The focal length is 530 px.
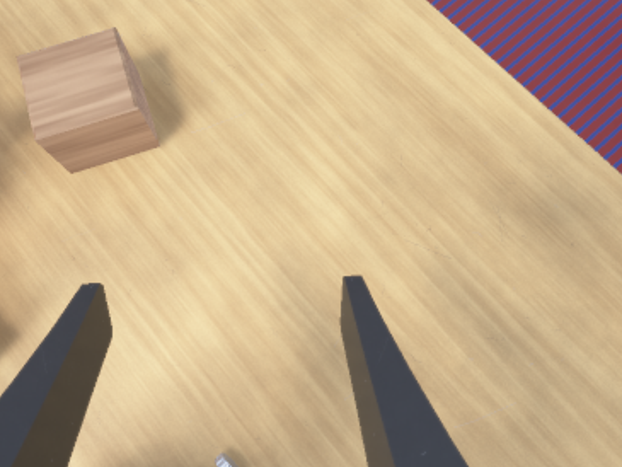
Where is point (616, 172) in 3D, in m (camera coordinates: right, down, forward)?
(0.138, -0.028, 0.255)

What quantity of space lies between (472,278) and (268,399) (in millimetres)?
103

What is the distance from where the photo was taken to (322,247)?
0.240 m

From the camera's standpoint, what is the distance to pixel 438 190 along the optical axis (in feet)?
0.817

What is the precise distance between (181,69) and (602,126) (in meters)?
1.273

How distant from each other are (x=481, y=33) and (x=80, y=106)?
4.314 ft

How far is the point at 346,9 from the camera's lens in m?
0.272

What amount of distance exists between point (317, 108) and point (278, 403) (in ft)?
0.450

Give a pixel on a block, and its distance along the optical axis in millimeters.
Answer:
(87, 101), 211 millimeters

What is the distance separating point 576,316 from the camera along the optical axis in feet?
0.777

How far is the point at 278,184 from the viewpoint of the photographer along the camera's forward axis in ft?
0.809

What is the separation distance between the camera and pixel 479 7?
1359 mm

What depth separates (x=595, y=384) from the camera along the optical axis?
0.230 meters

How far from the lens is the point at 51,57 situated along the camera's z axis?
0.215 meters

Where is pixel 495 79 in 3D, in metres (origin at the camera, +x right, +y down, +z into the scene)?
(0.088, -0.075, 0.265)
